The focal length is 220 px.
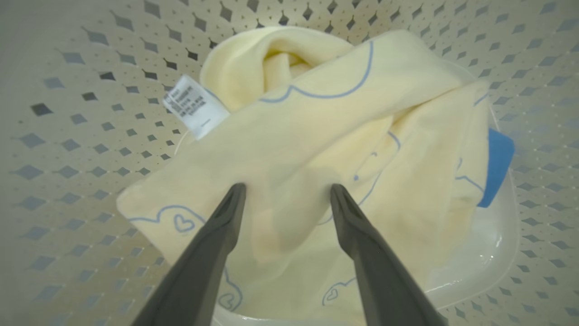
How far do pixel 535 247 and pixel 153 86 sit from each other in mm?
338

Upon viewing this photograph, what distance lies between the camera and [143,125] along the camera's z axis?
0.162m

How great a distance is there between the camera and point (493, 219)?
18.5cm

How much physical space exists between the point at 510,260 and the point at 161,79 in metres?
0.316

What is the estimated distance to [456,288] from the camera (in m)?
0.191

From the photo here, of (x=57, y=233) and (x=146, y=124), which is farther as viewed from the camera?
(x=146, y=124)

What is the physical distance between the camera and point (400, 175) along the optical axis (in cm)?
12.9

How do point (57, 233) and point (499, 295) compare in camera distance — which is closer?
point (57, 233)

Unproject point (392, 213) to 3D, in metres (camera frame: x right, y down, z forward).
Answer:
(0.061, 0.025, 0.131)

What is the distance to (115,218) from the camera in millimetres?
147

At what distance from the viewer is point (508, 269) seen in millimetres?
186

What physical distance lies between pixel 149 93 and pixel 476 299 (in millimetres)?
314

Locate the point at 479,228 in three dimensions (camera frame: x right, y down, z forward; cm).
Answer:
(16.4, 5.0, 18.6)

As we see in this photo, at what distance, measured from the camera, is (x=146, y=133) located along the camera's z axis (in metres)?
0.166

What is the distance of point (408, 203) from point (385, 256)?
7.3 centimetres

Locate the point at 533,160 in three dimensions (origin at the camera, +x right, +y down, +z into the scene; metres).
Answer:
(0.209, -0.008, 0.180)

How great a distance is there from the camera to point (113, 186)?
0.496 feet

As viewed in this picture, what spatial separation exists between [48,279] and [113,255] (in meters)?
0.037

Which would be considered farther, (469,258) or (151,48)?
(469,258)

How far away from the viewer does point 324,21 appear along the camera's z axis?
0.136 metres

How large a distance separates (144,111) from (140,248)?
3.94 inches
